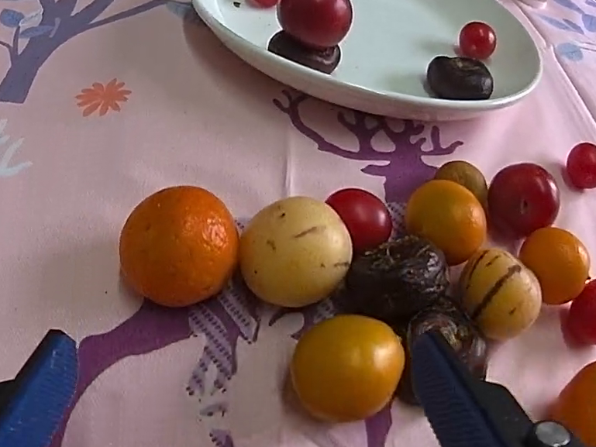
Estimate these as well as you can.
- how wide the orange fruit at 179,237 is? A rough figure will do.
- The width across the orange fruit at 179,237 works out to 4 centimetres.
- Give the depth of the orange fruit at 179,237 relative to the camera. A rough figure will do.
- The range from the camera to the orange fruit at 179,237 is 16 centimetres.
